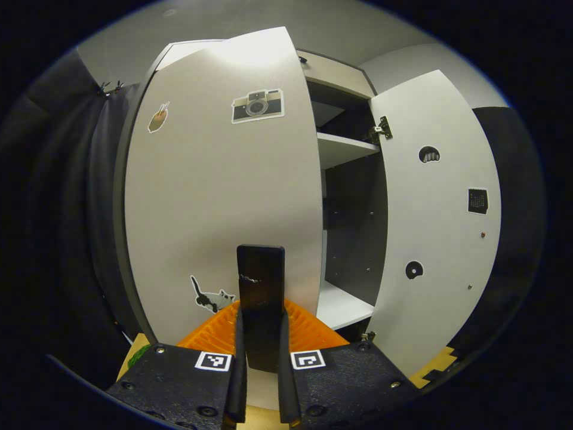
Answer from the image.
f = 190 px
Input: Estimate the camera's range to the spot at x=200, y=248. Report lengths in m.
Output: 0.160 meters
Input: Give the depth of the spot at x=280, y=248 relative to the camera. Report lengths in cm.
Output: 10.5 centimeters
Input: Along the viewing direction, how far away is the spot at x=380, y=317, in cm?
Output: 35.8 centimeters
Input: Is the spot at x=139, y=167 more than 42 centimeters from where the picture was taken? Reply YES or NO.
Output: NO
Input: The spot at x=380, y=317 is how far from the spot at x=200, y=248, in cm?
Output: 44.3 centimeters
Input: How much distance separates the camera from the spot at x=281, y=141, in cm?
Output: 14.4 centimeters
